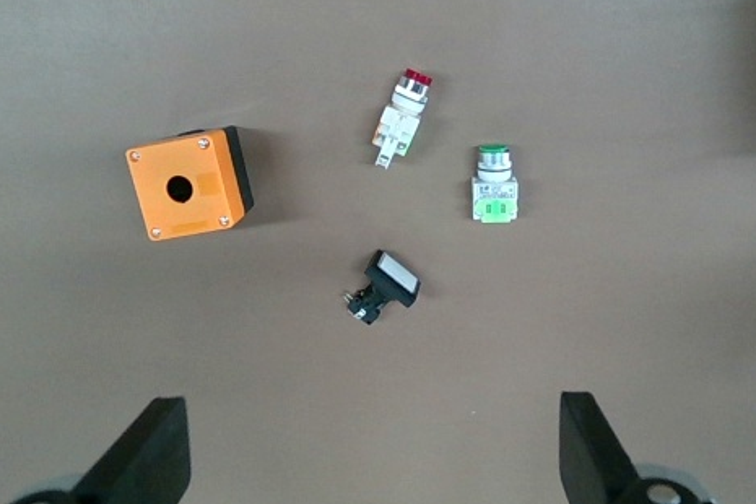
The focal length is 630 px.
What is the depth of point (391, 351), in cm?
59.4
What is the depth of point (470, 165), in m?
0.556
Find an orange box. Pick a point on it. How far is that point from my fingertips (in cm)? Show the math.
Where the fingertips would meet: at (378, 409), depth ≈ 16.4 cm
Orange box: at (191, 179), depth ≈ 50.0 cm
Forward = object depth − fingertip depth = 50.0 − 16.4 = 33.6 cm
Right of the fingertips ≈ -17.0 cm
Down from the fingertips ≈ -5.6 cm
Straight-line distance = √(forward² + right² + down²) = √(33.6² + (-17.0)² + (-5.6)²) = 38.1 cm
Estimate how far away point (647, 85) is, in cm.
53.8
